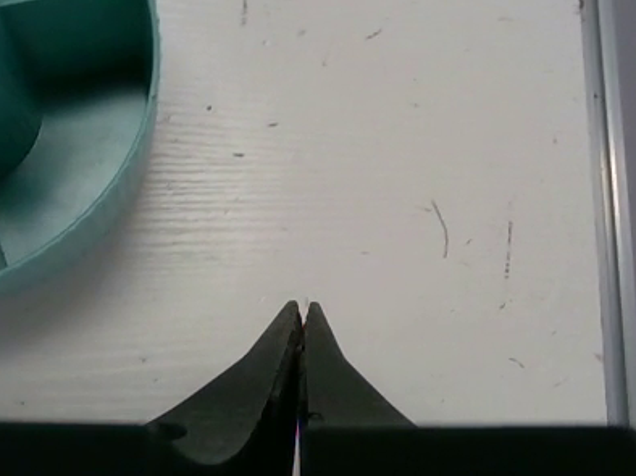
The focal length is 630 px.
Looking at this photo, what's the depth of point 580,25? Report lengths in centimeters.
Roughly 34.7 centimeters.
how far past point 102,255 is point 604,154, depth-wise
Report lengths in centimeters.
Roughly 8.4 centimeters.
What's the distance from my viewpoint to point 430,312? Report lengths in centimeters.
Roughly 30.4 centimeters.
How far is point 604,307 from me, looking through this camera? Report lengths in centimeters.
Roughly 33.3 centimeters.
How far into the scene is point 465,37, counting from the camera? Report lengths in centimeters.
Roughly 32.7 centimeters.
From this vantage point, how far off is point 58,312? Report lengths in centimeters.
Roughly 26.1 centimeters.
